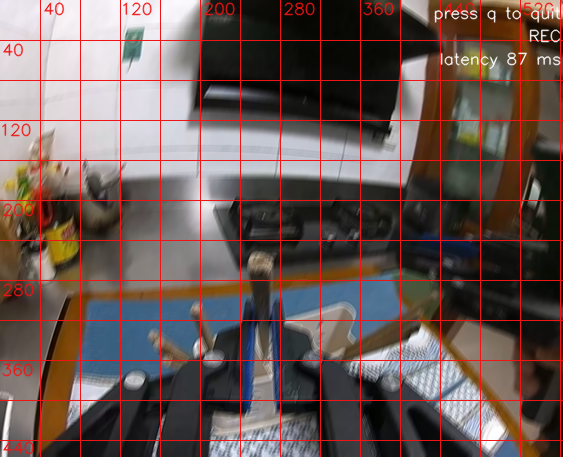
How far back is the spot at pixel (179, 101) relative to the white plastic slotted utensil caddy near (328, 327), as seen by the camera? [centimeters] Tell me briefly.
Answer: Approximately 48.7 centimetres.
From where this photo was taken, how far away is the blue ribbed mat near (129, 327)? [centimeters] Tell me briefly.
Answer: 36.4 centimetres, roughly.
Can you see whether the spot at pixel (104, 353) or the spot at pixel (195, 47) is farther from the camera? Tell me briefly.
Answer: I think the spot at pixel (195, 47).
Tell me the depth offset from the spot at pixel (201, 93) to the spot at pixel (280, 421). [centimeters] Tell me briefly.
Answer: Estimated -50.2 centimetres.
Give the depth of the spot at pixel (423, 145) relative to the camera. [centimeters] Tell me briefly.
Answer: The depth is 126.0 centimetres.
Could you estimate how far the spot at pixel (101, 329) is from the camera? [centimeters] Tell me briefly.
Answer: Close to 34.3 centimetres.
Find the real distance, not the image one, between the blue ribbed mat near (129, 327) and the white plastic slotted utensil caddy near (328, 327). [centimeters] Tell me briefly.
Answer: It comes to 33.3 centimetres.
